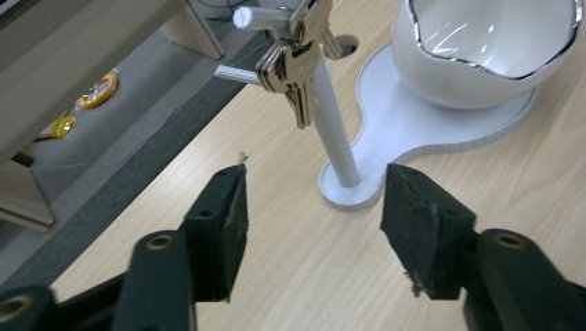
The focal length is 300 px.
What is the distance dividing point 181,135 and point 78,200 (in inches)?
19.20

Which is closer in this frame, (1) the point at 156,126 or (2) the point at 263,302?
(2) the point at 263,302

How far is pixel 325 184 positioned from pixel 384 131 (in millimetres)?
78

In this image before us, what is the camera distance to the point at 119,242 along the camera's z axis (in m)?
0.346

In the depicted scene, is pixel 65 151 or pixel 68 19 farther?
pixel 65 151

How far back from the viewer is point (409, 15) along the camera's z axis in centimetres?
23.9

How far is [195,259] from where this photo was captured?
0.073 m

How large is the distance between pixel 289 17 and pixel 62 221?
1.383 metres

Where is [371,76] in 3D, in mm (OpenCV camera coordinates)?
(86, -99, 333)

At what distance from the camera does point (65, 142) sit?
1416 mm

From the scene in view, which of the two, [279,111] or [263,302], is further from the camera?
[279,111]

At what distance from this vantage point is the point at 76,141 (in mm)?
1391

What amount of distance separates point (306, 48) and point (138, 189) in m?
1.146

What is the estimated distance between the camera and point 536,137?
25.9 centimetres

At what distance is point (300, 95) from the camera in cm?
16.7

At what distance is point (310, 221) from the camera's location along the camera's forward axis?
285mm

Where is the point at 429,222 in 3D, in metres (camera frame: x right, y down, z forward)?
(0.034, 0.014, 0.075)

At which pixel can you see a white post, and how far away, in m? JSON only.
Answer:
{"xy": [336, 130], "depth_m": 0.215}
